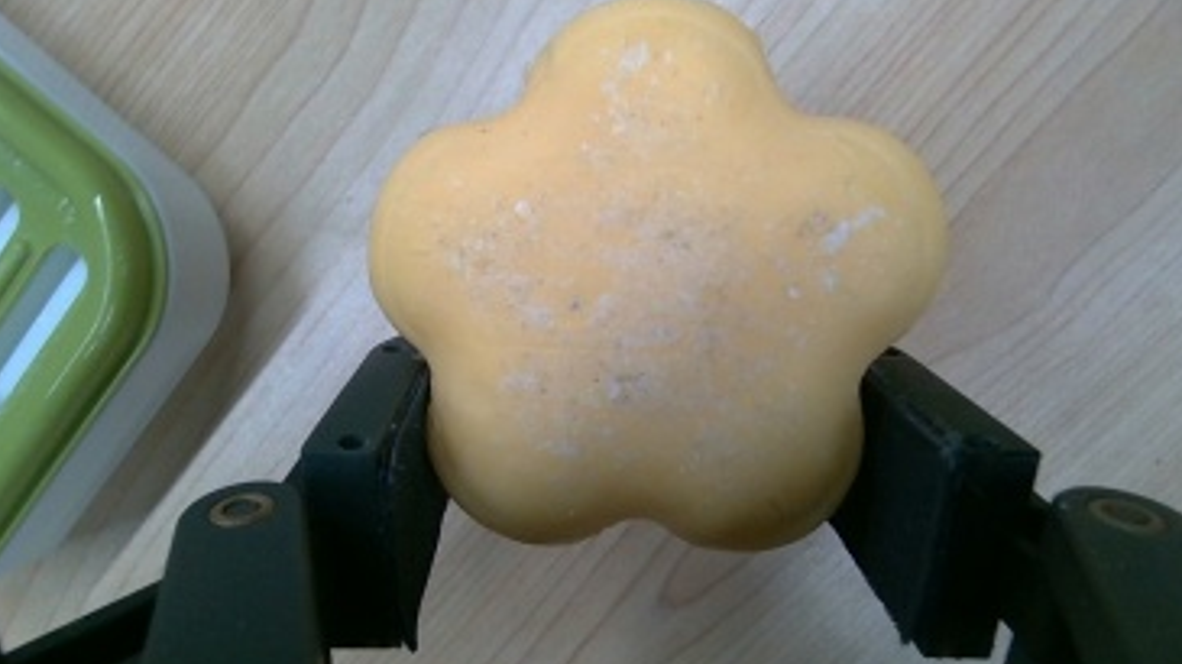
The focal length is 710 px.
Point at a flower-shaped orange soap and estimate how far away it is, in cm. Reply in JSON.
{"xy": [659, 267], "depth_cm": 7.3}
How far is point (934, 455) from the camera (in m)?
0.071
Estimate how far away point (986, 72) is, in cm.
12.2
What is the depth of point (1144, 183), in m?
0.122
